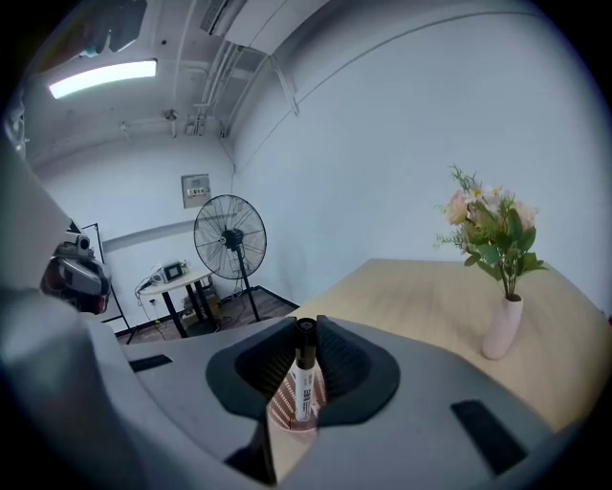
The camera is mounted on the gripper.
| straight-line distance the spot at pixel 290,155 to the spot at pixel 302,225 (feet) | 2.2 |
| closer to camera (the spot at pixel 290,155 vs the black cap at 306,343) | black cap at 306,343 |
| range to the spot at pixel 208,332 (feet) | 4.6 |
